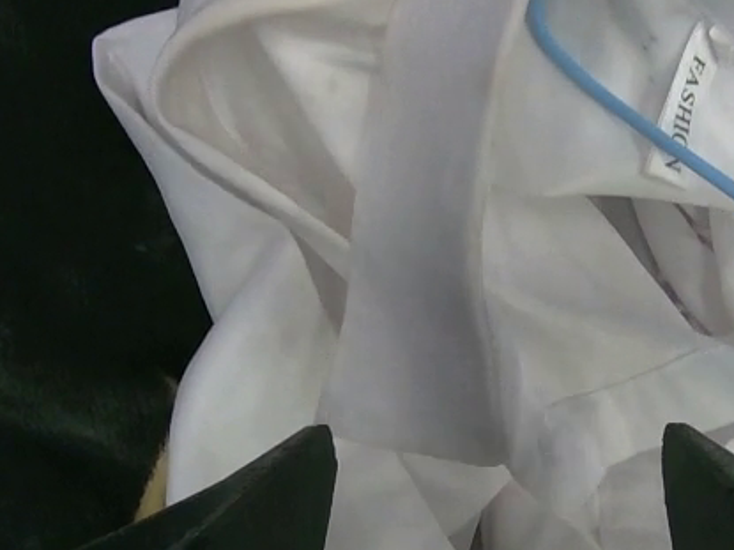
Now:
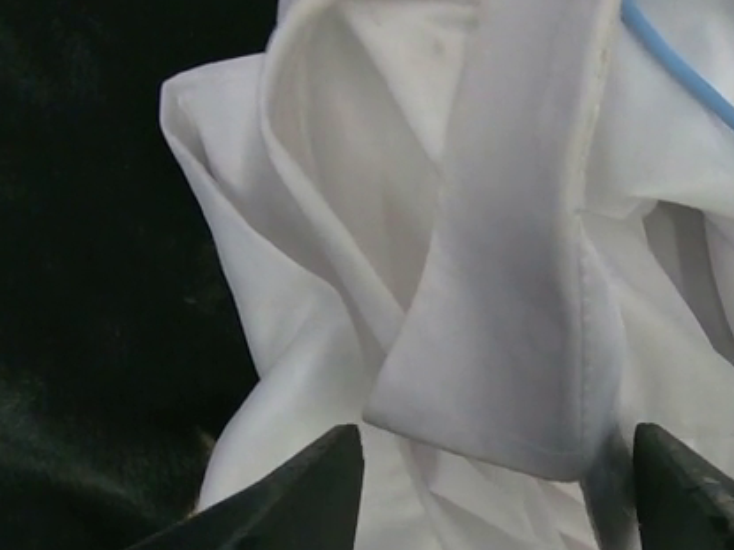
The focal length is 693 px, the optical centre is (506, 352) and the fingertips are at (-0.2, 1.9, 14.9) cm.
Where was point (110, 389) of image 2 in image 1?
[74, 334]
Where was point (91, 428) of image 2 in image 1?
[59, 372]
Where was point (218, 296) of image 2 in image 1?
[167, 242]
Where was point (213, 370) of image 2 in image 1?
[169, 314]
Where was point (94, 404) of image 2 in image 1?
[60, 348]
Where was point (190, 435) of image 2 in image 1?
[153, 376]
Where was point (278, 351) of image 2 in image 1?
[230, 292]
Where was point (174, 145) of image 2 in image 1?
[109, 97]
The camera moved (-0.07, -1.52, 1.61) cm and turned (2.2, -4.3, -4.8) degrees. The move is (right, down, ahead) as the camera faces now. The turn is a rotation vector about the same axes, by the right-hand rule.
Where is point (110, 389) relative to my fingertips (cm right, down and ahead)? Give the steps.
In image 1: (74, 334)
Lens distortion: small
Without the rotation = (74, 334) rotated by (-2.2, 4.3, 4.8) degrees = (145, 328)
Shift in y = 328 - 389 = -61 px
Pixels from centre = 328 - 352 = -24 px
Depth = (focal length * move down - pixels from centre * move ahead) / shift = (693 * (-1.52) - (-24) * 1.61) / (-61) = (-1053.36 - (-38.64)) / (-61) = -1014.72 / (-61) = 16.6 cm
Right of the camera = (x - centre x) * depth / focal length = (110 - 506) * 16.6 / 693 = -9.5 cm
Down from the camera = (y - centre y) * depth / focal length = (389 - 352) * 16.6 / 693 = 0.9 cm
From the fingertips = (right, down, depth) - fingertips = (-9.5, 0.9, 16.6) - (-0.2, 1.9, 14.9) = (-9.3, -1.0, 1.7) cm
If I closed now, would that point be between the fingertips? no
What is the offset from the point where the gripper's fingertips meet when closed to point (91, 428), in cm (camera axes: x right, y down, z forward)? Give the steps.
In image 1: (59, 372)
Lens distortion: small
Without the rotation = (59, 372) rotated by (-2.2, 4.3, 4.8) degrees = (128, 363)
Shift in y = 363 - 428 = -65 px
Pixels from centre = 363 - 352 = 11 px
Depth = (focal length * move down - pixels from centre * move ahead) / shift = (693 * (-1.52) - 11 * 1.61) / (-65) = (-1053.36 - 17.71) / (-65) = -1071.07 / (-65) = 16.5 cm
Right of the camera = (x - centre x) * depth / focal length = (91 - 506) * 16.5 / 693 = -9.9 cm
Down from the camera = (y - centre y) * depth / focal length = (428 - 352) * 16.5 / 693 = 1.8 cm
From the fingertips = (right, down, depth) - fingertips = (-9.9, 1.8, 16.5) - (-0.2, 1.9, 14.9) = (-9.7, -0.1, 1.6) cm
If I closed now, would that point be between the fingertips? no
